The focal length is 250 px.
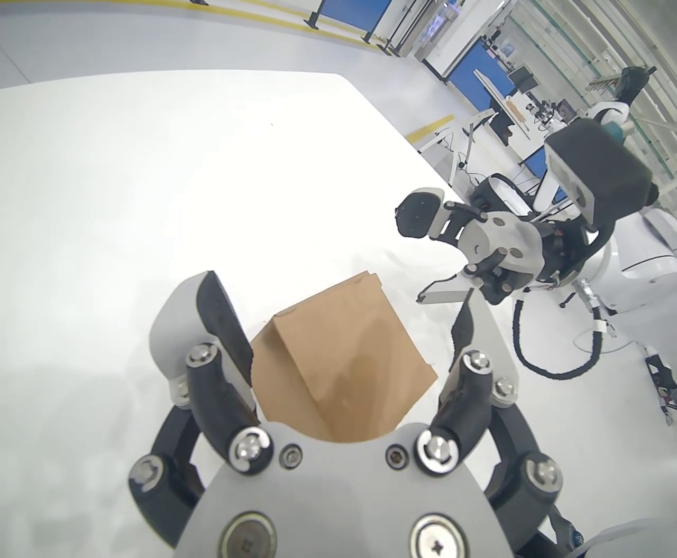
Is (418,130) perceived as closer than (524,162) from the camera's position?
Yes

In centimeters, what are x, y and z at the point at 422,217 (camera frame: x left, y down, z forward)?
(-7.9, -6.2, 25.6)

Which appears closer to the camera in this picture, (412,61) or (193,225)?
(193,225)

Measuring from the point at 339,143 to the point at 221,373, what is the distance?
0.410 metres

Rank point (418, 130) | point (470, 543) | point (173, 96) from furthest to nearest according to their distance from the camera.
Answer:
1. point (418, 130)
2. point (173, 96)
3. point (470, 543)

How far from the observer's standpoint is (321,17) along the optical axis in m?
2.588

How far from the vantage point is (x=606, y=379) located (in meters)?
2.427

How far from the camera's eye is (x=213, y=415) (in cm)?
6.3

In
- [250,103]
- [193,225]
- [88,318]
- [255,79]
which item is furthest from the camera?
[255,79]

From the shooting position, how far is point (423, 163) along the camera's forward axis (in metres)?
0.561

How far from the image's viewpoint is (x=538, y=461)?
0.063 m

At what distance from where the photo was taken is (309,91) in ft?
1.400

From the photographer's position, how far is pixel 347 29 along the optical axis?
3034 mm

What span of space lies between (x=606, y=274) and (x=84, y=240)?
426mm

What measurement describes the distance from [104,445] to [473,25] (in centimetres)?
630.2

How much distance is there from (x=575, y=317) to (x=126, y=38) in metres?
4.398

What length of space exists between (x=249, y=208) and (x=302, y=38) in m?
2.859

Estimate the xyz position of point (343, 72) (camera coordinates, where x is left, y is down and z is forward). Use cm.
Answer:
(1.1, -194.2, 229.0)

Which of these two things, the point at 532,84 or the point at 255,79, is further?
the point at 532,84

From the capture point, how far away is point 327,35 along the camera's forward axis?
258.7 cm

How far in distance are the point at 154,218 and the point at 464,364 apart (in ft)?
0.755

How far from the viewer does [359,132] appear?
459 millimetres

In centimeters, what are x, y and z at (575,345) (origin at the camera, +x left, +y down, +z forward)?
(-233.8, 67.6, 242.8)
